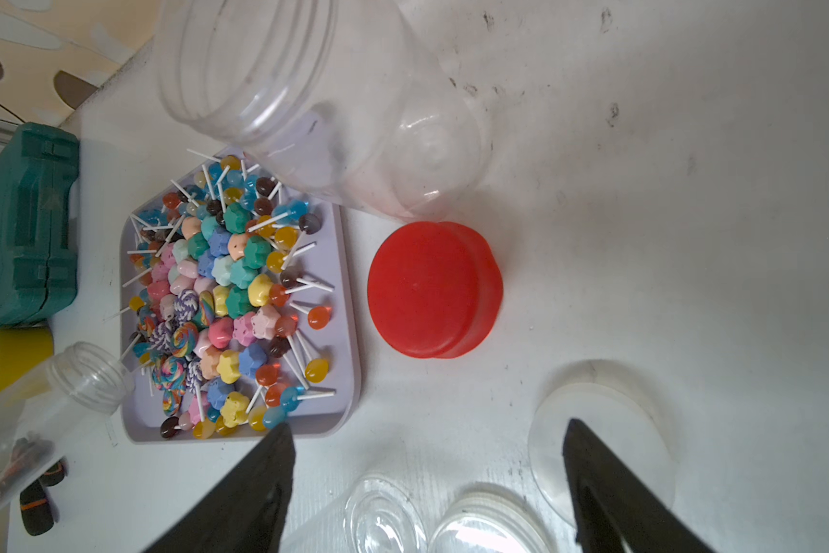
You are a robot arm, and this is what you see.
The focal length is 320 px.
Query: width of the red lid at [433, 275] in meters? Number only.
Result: 0.070
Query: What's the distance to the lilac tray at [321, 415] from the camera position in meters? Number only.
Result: 0.216
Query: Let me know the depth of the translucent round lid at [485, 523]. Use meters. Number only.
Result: 0.165
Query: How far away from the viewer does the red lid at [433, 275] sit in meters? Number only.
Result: 0.157
